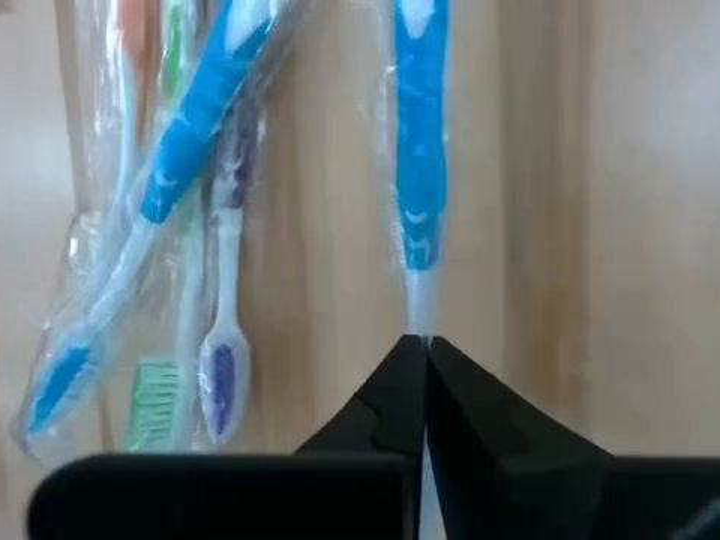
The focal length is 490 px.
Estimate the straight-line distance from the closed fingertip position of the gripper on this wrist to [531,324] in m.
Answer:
0.032

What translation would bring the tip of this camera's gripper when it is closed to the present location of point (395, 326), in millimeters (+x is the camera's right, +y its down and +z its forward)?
(-5, -4, 22)

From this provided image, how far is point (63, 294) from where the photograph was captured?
16.3 cm

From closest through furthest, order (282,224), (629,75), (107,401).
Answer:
(629,75) → (282,224) → (107,401)

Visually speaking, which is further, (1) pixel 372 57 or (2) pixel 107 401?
(2) pixel 107 401

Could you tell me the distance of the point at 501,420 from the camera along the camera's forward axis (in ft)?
0.218

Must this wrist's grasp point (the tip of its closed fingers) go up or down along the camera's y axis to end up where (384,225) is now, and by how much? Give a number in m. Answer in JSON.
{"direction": "up", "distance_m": 0.031}

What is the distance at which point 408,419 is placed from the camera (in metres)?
0.068

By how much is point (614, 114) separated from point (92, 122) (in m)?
0.147

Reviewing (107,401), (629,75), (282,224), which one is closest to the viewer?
(629,75)

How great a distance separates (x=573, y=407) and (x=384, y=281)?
57 mm

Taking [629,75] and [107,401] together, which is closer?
[629,75]

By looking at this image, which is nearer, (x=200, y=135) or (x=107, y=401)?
(x=200, y=135)

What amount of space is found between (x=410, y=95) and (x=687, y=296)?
0.080 meters

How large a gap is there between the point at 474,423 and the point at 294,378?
3.27 inches

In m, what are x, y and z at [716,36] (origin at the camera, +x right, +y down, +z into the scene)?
(0.078, -0.051, 0.103)

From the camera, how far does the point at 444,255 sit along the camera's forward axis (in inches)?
4.93

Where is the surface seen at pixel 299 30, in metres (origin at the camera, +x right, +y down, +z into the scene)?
(-0.016, -0.064, 0.130)

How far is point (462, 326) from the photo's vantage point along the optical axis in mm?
126

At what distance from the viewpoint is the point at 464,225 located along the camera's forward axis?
0.123m

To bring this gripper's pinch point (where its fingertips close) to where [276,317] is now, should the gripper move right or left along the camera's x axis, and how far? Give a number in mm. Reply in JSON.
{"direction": "left", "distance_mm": 38}

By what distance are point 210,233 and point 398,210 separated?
54 millimetres

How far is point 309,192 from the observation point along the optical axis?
0.134 m

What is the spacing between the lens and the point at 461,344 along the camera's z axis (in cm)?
12.7

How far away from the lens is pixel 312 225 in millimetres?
135

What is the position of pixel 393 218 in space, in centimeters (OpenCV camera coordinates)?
(0.9, -1.4, 12.8)

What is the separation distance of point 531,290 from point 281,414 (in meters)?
0.079
